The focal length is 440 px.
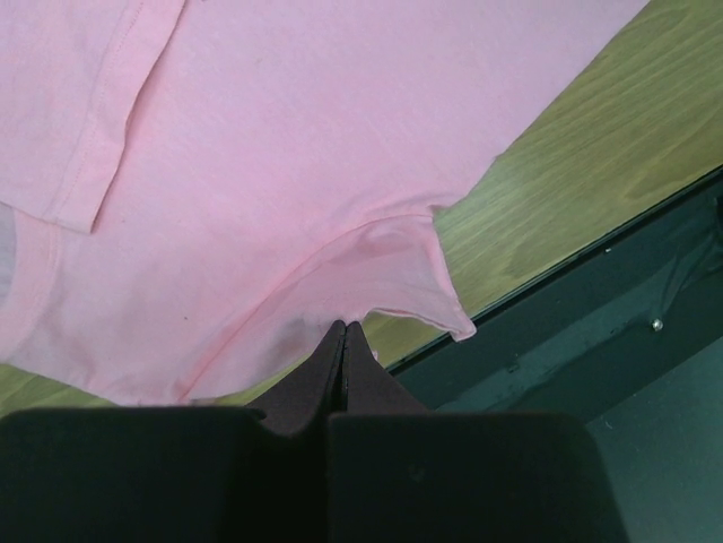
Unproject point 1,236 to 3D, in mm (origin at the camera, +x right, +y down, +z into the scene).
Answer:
(-197, -22, 238)

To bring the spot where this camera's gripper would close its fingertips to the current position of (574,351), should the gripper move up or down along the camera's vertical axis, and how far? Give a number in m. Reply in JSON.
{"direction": "down", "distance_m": 0.038}

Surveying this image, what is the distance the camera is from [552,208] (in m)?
0.307

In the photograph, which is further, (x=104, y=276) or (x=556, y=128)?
(x=556, y=128)

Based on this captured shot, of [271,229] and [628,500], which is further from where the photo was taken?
[628,500]

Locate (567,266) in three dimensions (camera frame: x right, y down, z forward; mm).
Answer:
(148, -8, 320)

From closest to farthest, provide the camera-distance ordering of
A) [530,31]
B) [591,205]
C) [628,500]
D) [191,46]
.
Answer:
[191,46]
[530,31]
[591,205]
[628,500]

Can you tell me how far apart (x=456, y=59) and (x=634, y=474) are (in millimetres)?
361

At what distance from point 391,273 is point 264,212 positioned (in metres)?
0.085

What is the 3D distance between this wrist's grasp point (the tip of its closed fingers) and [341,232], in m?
0.139

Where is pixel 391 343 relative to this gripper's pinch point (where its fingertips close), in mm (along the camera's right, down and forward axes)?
(25, 27, 154)

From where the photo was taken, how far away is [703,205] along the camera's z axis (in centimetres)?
33.2

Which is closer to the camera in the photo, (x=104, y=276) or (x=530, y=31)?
(x=104, y=276)

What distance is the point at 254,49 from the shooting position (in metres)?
0.245

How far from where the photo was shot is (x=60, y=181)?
9.32 inches

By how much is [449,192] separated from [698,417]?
30.0 centimetres

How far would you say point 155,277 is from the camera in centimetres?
25.9

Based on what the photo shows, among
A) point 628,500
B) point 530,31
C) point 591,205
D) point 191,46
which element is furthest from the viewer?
point 628,500

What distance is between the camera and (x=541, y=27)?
0.912ft

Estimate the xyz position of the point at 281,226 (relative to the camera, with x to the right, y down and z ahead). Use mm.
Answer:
(-51, -31, 271)

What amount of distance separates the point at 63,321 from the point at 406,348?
21.0 centimetres

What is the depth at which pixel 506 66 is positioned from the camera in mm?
279

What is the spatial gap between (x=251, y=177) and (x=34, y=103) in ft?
0.376

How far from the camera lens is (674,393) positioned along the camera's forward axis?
0.361 meters

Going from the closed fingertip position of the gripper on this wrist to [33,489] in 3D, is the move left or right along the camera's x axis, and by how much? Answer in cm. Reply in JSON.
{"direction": "left", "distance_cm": 1.6}

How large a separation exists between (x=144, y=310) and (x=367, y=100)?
183 mm

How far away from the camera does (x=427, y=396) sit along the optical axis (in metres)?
0.318
